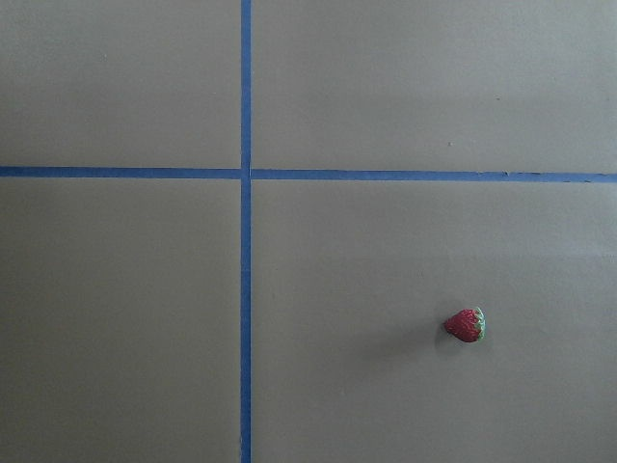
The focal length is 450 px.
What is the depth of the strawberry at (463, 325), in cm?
41.6
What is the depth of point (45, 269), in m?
0.416
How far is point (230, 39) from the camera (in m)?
0.444
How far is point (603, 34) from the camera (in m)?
0.481
